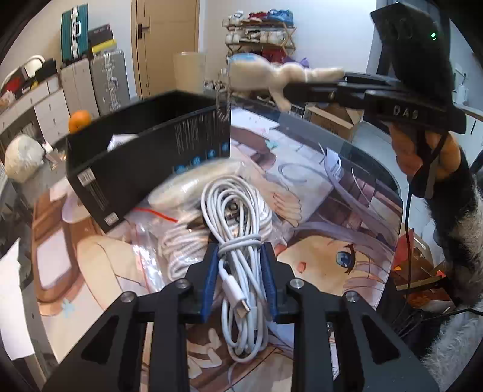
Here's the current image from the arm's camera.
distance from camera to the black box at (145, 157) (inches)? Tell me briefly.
Maybe 5.6 inches.
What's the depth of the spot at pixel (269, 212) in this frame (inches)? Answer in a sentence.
The spot at pixel (269, 212) sits about 5.6 inches away.
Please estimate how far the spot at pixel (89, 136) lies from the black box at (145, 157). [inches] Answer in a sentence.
My estimate is 4.7 inches.
